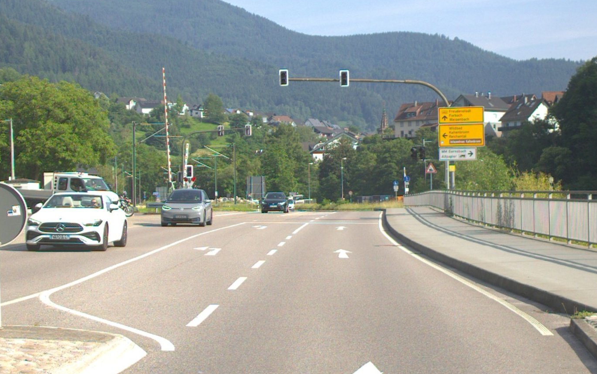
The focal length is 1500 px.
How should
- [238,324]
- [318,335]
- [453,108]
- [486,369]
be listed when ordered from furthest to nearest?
1. [453,108]
2. [238,324]
3. [318,335]
4. [486,369]

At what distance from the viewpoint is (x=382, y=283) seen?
24036 millimetres

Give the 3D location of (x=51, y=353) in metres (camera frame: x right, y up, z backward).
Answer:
(-1.96, -1.31, -11.88)

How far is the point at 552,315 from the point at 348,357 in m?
5.45

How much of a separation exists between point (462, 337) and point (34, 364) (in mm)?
5524

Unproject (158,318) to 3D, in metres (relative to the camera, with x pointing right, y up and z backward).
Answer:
(-1.59, -1.48, -16.97)

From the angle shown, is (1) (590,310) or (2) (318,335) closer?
(2) (318,335)

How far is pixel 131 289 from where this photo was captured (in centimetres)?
2158

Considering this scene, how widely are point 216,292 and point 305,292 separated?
51.8 inches

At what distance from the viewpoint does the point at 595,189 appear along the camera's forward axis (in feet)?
106

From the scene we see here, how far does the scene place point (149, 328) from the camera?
51.9ft

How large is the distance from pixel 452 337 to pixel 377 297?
5244 millimetres

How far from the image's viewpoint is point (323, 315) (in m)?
17.6

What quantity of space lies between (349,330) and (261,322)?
4.16ft

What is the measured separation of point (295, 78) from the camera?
7377 cm

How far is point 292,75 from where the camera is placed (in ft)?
242

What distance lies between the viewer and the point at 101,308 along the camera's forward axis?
18.0 metres

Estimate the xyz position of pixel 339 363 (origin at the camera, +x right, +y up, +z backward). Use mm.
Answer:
(357, -1529, -13060)

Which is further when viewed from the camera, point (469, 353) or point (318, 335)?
point (318, 335)

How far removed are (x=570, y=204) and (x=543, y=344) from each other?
20912mm

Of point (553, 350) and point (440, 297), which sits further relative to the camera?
point (440, 297)

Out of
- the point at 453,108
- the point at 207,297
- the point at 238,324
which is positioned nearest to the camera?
the point at 238,324

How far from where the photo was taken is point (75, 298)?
19.7 m
